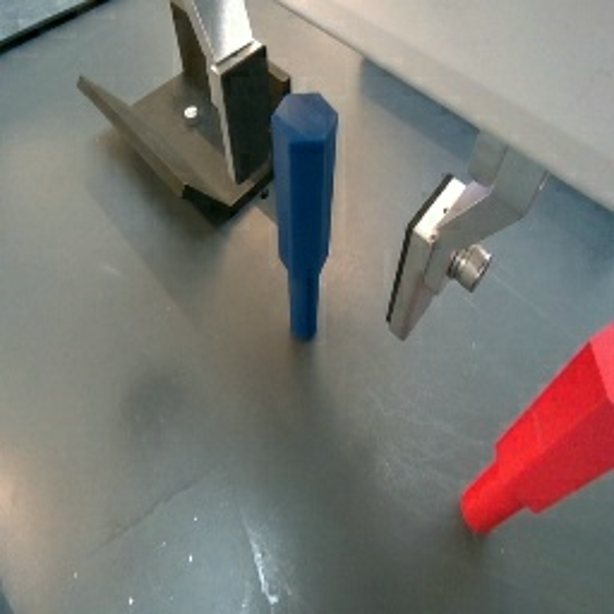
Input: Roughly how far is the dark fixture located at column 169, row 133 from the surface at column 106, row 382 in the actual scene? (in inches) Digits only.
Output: 5.8
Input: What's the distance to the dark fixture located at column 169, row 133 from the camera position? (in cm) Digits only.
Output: 27.2
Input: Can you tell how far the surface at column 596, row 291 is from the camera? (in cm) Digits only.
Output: 21.6
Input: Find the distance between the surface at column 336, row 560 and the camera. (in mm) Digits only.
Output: 158
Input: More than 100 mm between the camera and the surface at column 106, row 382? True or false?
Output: true
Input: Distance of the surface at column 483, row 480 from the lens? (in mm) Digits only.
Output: 146
